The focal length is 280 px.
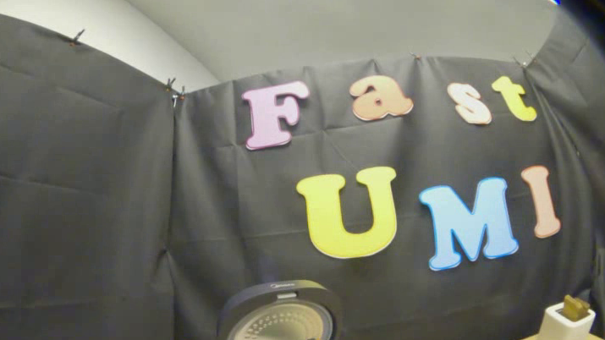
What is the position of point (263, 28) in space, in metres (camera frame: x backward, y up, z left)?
(-2.489, 1.727, 0.318)

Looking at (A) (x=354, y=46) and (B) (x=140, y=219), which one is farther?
(A) (x=354, y=46)

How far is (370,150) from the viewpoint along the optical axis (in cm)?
97.8

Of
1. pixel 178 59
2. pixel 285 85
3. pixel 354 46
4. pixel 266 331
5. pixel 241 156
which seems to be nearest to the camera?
pixel 266 331

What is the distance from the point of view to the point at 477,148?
2.950 ft

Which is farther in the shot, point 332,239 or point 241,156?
point 241,156

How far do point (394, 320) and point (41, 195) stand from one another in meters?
1.194

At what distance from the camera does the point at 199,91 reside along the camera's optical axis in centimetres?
131.6

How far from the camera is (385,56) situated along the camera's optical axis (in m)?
1.191

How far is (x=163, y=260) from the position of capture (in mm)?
888

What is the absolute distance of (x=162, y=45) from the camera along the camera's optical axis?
2.170 metres

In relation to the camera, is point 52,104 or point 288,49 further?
point 288,49

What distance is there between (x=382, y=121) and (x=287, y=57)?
7.829 ft

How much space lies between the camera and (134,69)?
1.089 m

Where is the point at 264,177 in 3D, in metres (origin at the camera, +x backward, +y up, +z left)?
(-1.011, -0.030, 0.143)

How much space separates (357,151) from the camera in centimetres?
98.6

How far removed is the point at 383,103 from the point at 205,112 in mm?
818

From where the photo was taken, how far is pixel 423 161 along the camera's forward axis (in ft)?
3.017

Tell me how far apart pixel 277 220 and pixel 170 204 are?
47.8 centimetres

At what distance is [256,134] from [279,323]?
2.848ft

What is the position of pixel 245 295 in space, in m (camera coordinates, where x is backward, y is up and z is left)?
(-0.376, -0.225, 0.084)

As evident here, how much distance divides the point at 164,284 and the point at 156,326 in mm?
193

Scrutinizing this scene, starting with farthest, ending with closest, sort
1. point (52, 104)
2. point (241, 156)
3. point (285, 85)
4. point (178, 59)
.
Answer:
point (178, 59) → point (285, 85) → point (241, 156) → point (52, 104)
